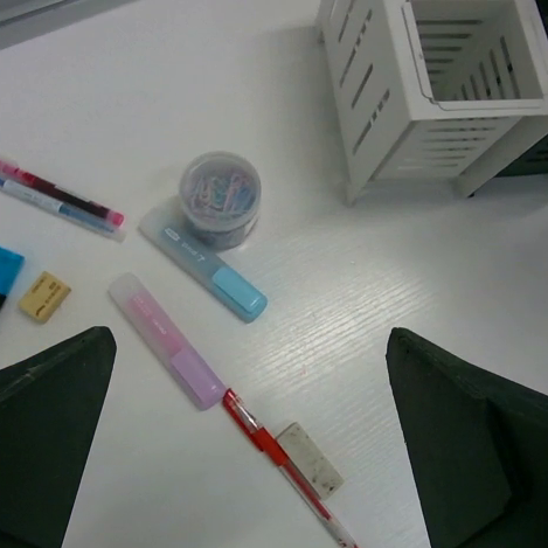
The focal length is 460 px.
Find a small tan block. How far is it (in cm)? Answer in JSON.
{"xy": [48, 291], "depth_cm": 33.4}
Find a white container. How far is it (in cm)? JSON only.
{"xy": [448, 88], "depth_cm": 37.6}
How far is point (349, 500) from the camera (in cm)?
33.1
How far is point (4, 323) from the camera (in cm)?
33.6
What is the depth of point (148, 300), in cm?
34.2
